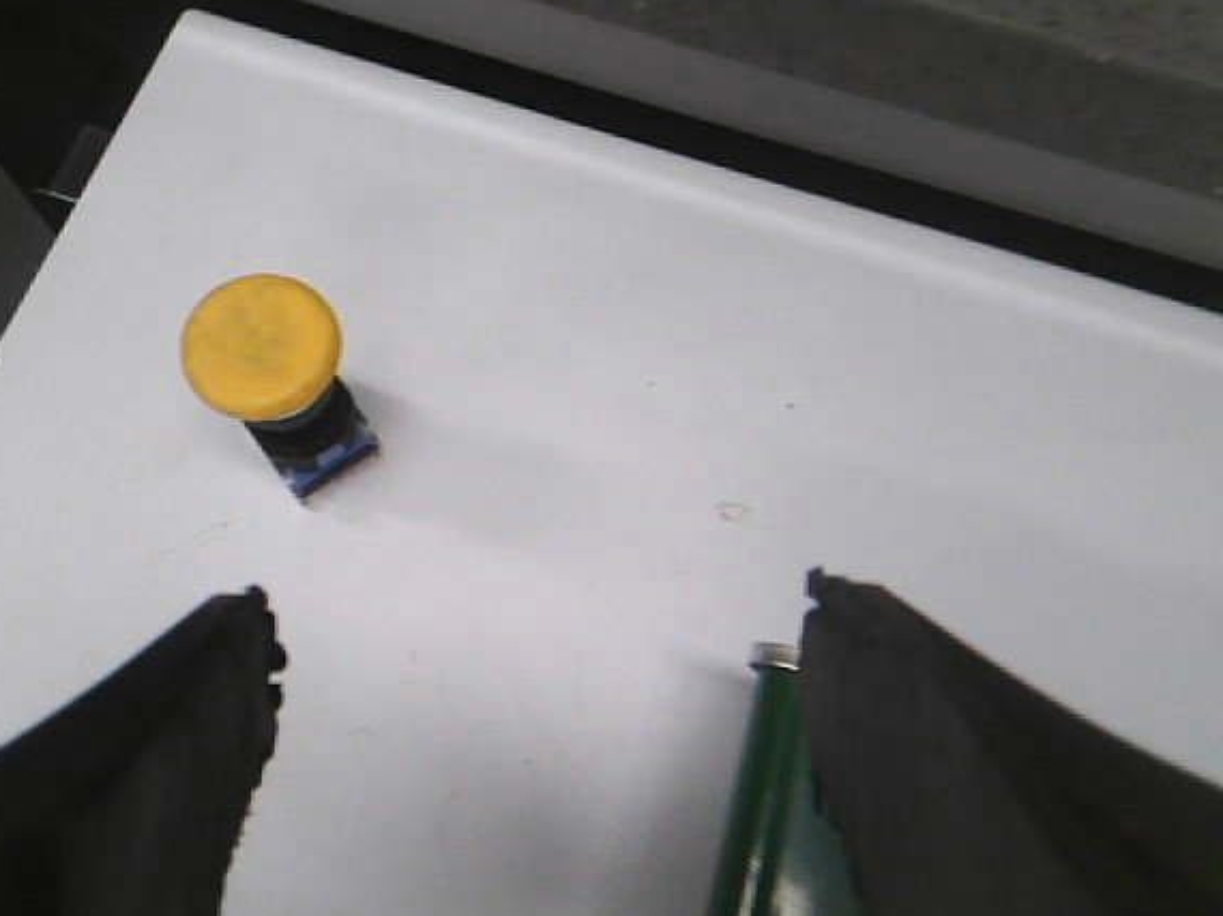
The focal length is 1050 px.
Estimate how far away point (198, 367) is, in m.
0.252
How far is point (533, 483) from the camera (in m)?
0.318
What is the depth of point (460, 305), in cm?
33.9
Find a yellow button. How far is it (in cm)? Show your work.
Position in the image: (262, 337)
Endpoints: (183, 347), (342, 347)
Apparent size = 342 - 183 = 159 px
True size ≈ 3.8 cm
Depth = focal length · true size / apparent size = 1050 · 3.8 / 159 = 25.1 cm
